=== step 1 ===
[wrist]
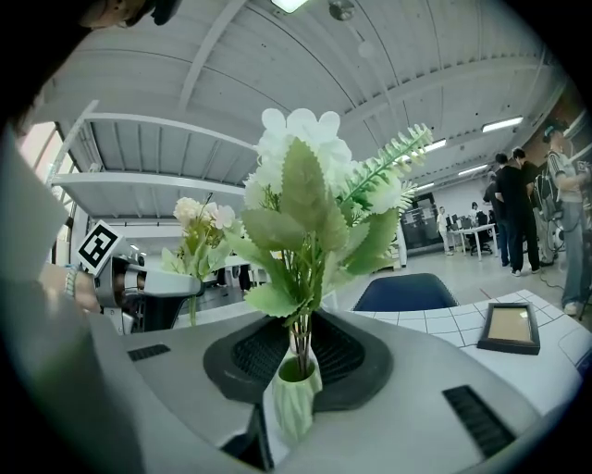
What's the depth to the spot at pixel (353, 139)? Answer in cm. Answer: about 223.9 centimetres
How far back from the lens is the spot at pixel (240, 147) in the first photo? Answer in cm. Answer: about 94.4 centimetres
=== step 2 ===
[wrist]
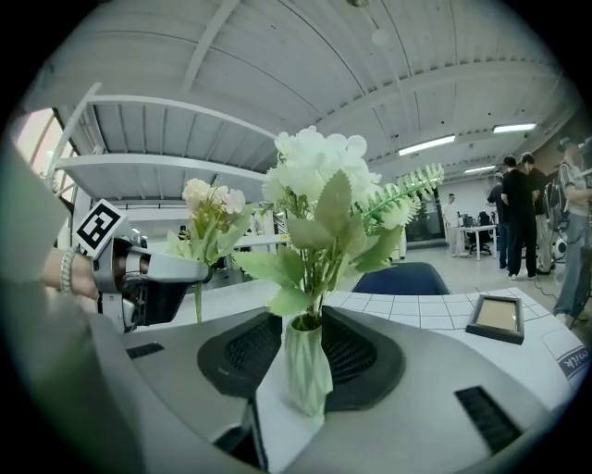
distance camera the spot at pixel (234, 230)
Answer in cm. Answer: about 21.6 centimetres
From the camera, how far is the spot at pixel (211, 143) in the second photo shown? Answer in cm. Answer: about 95.2 centimetres
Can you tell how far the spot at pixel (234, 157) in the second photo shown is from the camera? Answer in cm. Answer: about 122.0 centimetres
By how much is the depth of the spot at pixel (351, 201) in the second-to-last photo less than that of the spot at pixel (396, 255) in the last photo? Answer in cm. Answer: 368.4 centimetres
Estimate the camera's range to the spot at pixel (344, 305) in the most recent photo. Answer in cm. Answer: about 39.1 centimetres
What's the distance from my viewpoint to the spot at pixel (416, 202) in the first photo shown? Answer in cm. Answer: about 401.6 centimetres
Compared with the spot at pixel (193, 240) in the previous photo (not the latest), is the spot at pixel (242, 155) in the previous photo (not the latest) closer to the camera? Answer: no
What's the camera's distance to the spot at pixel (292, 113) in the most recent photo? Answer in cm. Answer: about 174.5 centimetres
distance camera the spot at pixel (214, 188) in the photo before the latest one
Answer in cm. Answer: about 71.8 centimetres
